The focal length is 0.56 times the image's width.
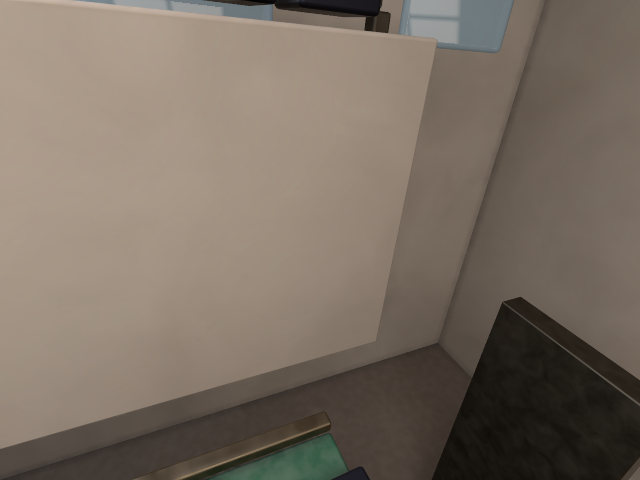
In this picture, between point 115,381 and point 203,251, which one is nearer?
point 203,251

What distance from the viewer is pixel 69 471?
1.64m

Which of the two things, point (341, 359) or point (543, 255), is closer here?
point (543, 255)

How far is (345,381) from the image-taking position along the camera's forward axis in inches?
86.54

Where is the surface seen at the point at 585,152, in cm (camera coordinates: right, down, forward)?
(110.1, -36.3, 152.8)

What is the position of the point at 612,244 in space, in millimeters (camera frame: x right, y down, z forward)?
(1177, 18, 1483)

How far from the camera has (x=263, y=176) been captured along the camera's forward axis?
83.3cm

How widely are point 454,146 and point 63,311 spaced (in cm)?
166.1

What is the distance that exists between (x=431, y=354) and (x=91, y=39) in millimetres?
2416

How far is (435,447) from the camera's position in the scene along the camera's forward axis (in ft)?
6.17

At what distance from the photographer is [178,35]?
64.3 cm

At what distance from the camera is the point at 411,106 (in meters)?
0.91

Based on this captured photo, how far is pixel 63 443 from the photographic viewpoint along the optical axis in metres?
1.64

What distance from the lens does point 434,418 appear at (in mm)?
2026

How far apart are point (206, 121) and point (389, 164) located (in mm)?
470

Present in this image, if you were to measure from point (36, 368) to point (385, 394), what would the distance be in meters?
1.77

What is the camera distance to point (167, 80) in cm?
66.8

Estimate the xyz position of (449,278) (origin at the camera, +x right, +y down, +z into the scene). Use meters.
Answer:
(0.793, 0.236, 2.256)

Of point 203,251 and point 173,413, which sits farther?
point 173,413

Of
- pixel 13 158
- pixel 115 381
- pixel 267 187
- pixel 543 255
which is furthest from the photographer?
pixel 543 255

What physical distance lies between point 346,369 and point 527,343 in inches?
55.23

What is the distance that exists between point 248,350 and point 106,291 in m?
0.42

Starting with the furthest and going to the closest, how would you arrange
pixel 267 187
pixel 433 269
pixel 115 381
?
pixel 433 269
pixel 115 381
pixel 267 187
